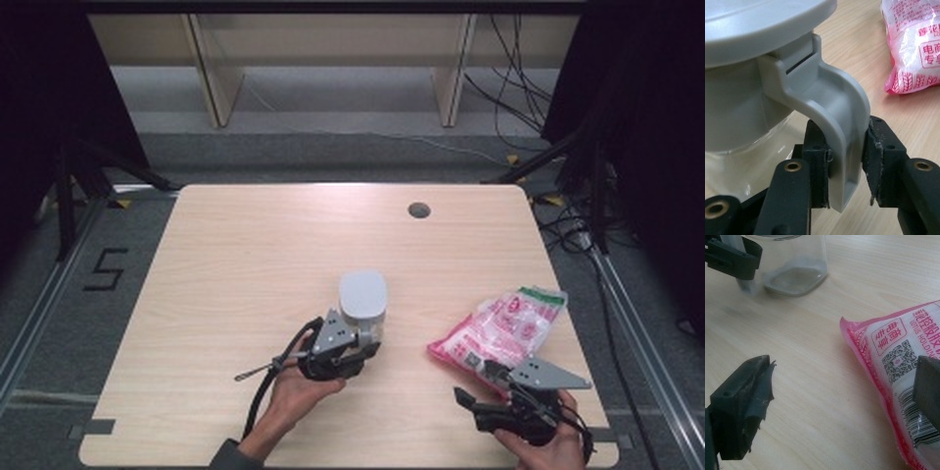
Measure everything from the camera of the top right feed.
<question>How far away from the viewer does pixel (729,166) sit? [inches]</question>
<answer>About 6 in from the camera.</answer>
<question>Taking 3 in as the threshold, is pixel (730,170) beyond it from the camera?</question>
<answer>Yep</answer>
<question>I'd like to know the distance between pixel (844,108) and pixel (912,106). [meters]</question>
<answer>Somewhere around 0.14 m.</answer>
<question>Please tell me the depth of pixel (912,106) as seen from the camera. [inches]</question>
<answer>It's 8 in away.</answer>
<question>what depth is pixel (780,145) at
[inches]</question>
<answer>I'd say 6 in.</answer>
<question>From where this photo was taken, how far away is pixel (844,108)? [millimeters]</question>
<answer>Approximately 81 mm.</answer>
